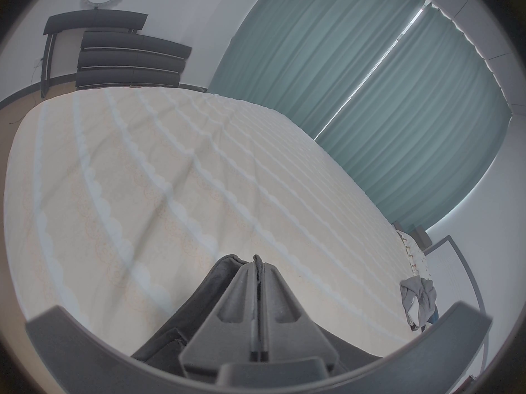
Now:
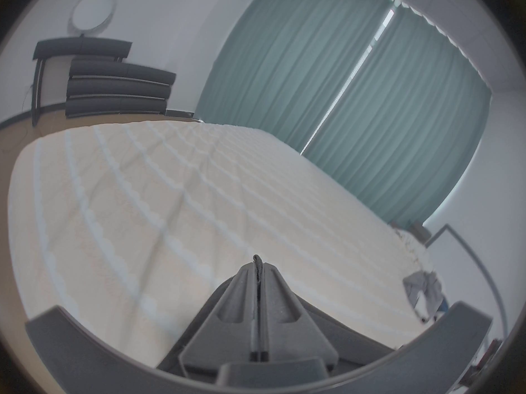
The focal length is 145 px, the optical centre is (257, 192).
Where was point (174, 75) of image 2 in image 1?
[189, 48]
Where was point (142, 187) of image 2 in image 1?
[149, 149]
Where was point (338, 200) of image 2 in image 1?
[348, 191]
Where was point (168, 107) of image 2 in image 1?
[181, 81]
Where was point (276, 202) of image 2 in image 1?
[288, 182]
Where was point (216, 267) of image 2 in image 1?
[221, 239]
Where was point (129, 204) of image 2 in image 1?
[133, 165]
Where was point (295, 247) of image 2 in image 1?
[304, 230]
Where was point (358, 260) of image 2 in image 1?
[363, 253]
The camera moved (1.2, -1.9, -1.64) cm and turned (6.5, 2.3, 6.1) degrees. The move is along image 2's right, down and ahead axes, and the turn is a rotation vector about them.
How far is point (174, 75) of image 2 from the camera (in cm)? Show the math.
Match in image 1: (189, 48)
Lens distortion: too large to triangulate
Depth ~ 133.5 cm
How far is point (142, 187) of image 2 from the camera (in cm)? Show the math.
Match in image 1: (149, 149)
Lens distortion: too large to triangulate
Depth ~ 20.9 cm
